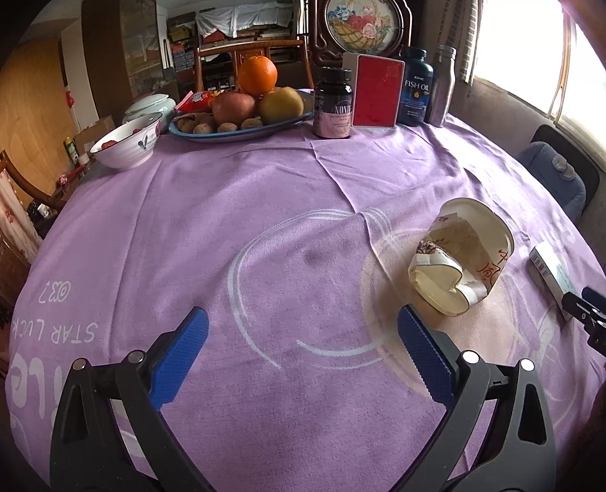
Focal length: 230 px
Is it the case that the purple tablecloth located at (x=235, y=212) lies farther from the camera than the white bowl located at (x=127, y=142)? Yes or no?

No.

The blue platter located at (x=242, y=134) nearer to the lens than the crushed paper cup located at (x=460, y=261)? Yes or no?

No.

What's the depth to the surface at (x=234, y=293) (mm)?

Its depth is about 161 millimeters.

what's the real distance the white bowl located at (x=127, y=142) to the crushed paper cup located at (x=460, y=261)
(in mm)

445 millimeters or so.

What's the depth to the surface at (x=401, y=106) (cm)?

The depth is 39.1 centimeters.

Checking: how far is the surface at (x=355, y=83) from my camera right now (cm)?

Close to 32.6 centimeters.

